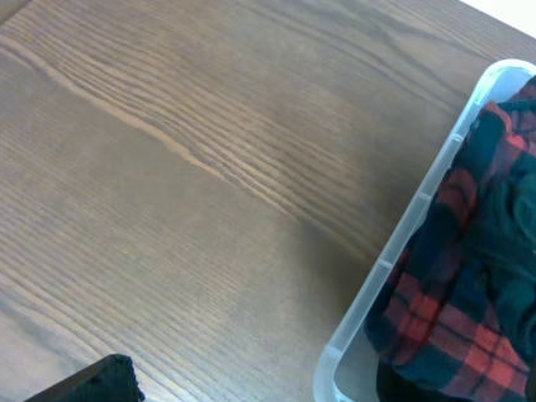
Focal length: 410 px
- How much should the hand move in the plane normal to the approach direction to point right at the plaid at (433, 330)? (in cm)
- right 6.5 centimeters / down 8.5 centimeters
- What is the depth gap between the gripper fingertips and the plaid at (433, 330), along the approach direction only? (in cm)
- 11.8 centimeters
